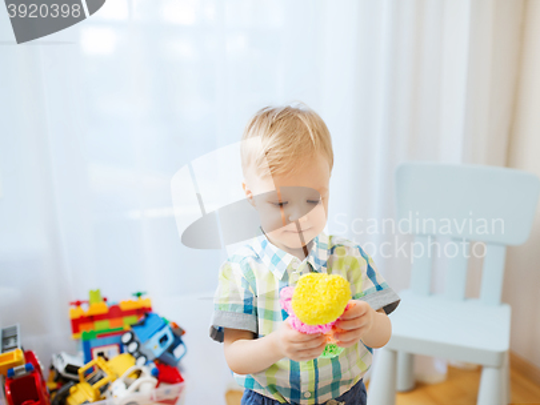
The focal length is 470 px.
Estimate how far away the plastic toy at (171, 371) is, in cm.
106.7
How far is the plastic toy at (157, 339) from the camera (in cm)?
110.5
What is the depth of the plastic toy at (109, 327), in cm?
110.9
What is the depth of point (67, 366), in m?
1.08
